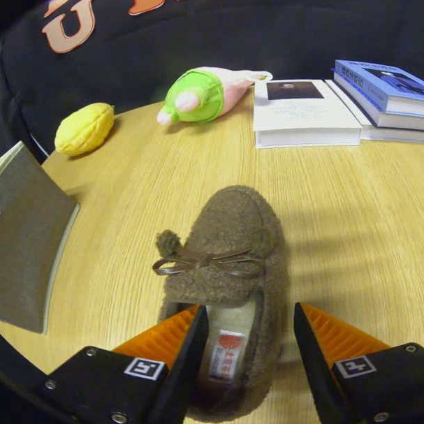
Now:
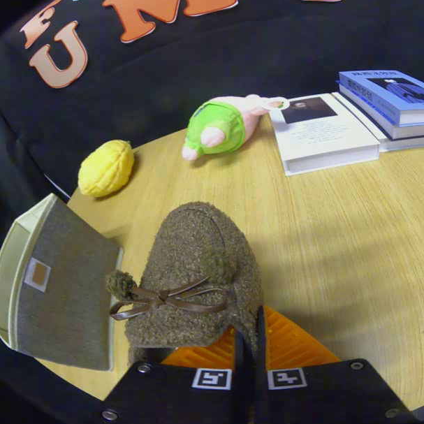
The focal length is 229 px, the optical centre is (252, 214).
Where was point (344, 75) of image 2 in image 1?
[340, 63]
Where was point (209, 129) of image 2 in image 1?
[184, 94]
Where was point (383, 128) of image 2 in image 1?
[369, 115]
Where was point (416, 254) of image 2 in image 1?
[385, 247]
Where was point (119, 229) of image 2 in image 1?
[81, 187]
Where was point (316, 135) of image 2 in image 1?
[296, 112]
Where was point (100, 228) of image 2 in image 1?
[64, 184]
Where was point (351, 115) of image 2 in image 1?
[338, 100]
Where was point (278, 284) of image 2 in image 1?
hidden
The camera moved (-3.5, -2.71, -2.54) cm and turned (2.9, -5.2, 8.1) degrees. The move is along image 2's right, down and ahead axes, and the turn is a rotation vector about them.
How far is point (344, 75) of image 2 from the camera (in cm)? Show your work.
Same point in image 1: (340, 63)
Lens distortion: too large to triangulate
Depth by eye ~ 39.0 cm
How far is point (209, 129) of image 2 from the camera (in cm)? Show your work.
Same point in image 1: (184, 94)
Lens distortion: too large to triangulate
Depth by eye ~ 35.1 cm
